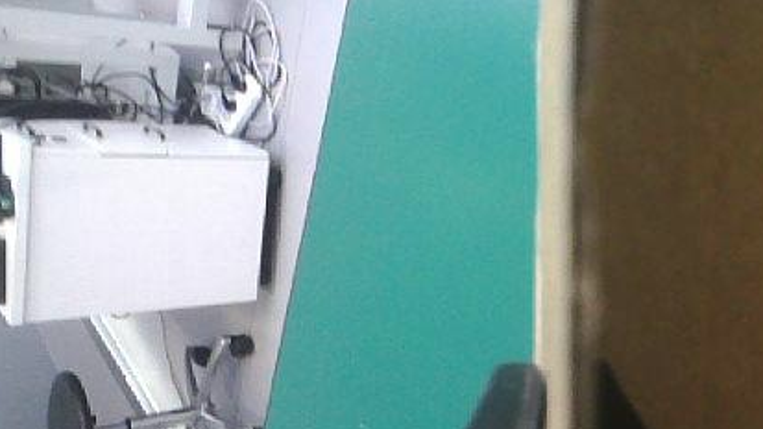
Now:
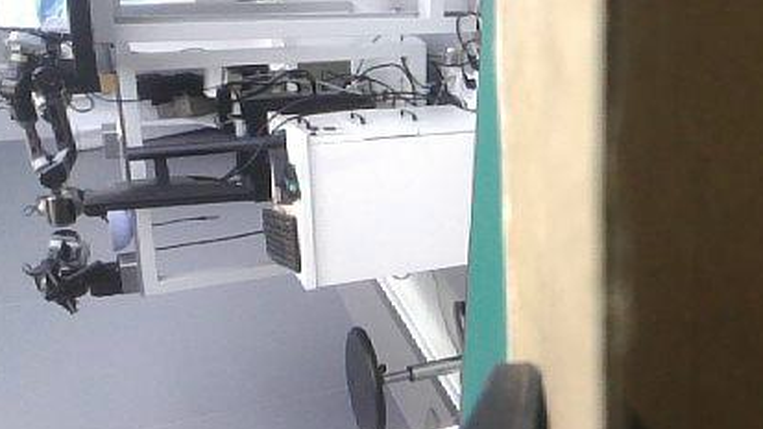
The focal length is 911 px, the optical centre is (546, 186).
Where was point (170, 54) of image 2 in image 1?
out of view
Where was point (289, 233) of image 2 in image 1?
out of view
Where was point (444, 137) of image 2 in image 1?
[199, 161]
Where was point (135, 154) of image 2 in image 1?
out of view
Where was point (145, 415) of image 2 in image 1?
out of view
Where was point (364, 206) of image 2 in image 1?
[93, 229]
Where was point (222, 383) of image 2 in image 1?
out of view
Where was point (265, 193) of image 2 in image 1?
out of view
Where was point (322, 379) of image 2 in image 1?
[15, 426]
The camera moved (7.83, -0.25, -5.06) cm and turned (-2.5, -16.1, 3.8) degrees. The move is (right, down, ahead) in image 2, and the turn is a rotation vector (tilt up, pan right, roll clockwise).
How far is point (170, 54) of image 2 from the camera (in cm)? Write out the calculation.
In image 1: out of view, so can't triangulate
Estimated depth ≈ 291.5 cm
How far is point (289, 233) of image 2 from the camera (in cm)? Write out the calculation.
In image 1: out of view, so can't triangulate
Estimated depth ≈ 296.4 cm
